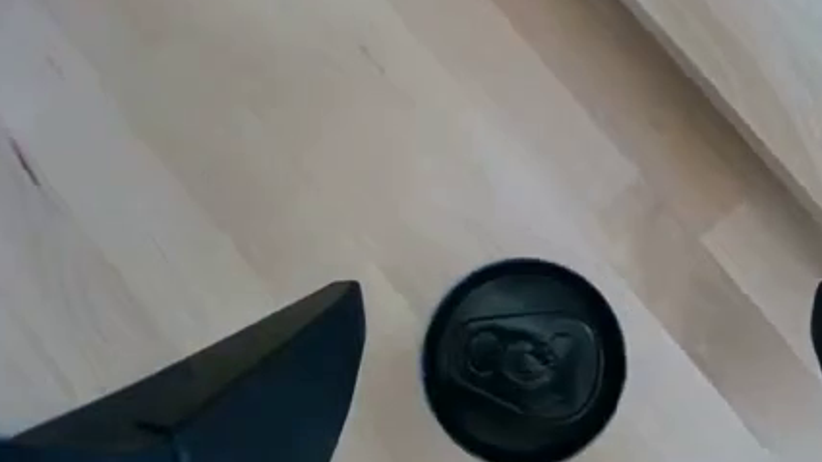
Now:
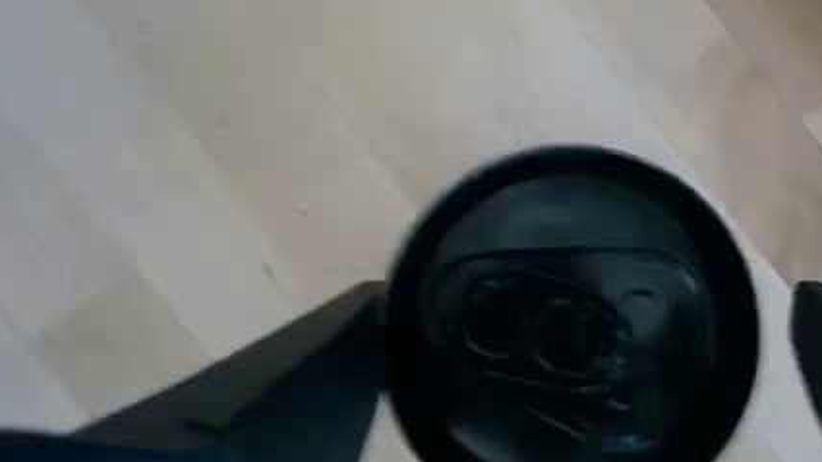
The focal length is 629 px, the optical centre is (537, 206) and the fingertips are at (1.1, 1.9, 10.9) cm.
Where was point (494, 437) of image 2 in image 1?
[484, 425]
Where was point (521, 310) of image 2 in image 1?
[497, 347]
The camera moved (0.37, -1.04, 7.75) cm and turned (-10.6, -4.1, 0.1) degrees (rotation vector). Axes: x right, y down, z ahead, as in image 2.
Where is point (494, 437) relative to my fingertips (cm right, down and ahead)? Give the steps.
Same point in image 1: (484, 425)
Lens distortion: small
Corrected for the turn = (484, 425) rotated by (10.6, 4.1, -0.1) degrees = (531, 301)
Disparity in y = 301 − 437 = -136 px
Pixels from centre = 301 − 206 = 95 px
Depth = (focal length × move down − pixels from centre × move ahead) ÷ disparity = (629 × (-1.04) − 95 × 7.75) ÷ (-136) = (-654.16 − 736.25) ÷ (-136) = -1390.41 ÷ (-136) = 10.2 cm
Right of the camera = (x − centre x) × depth ÷ focal length = (494 − 537) × 10.2 ÷ 629 = -0.7 cm
Down from the camera = (y − centre y) × depth ÷ focal length = (437 − 206) × 10.2 ÷ 629 = 3.7 cm
From the fingertips = (right, down, depth) − fingertips = (-0.7, 3.7, 10.2) − (1.1, 1.9, 10.9) = (-1.8, 1.8, -0.7) cm
Would closing now pinch that exact spot? maybe
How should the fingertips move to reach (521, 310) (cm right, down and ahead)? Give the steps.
Same point in image 1: (497, 347)
Lens distortion: small
Corrected for the turn = (497, 347) rotated by (10.6, 4.1, -0.1) degrees = (543, 228)
Disparity in y = 228 − 310 = -82 px
Pixels from centre = 228 − 206 = 22 px
Depth = (focal length × move down − pixels from centre × move ahead) ÷ disparity = (629 × (-1.04) − 22 × 7.75) ÷ (-82) = (-654.16 − 170.5) ÷ (-82) = -824.66 ÷ (-82) = 10.1 cm
Right of the camera = (x − centre x) × depth ÷ focal length = (521 − 537) × 10.1 ÷ 629 = -0.3 cm
Down from the camera = (y − centre y) × depth ÷ focal length = (310 − 206) × 10.1 ÷ 629 = 1.7 cm
From the fingertips = (right, down, depth) − fingertips = (-0.3, 1.7, 10.1) − (1.1, 1.9, 10.9) = (-1.4, -0.2, -0.8) cm
Would closing now pinch that exact spot? yes
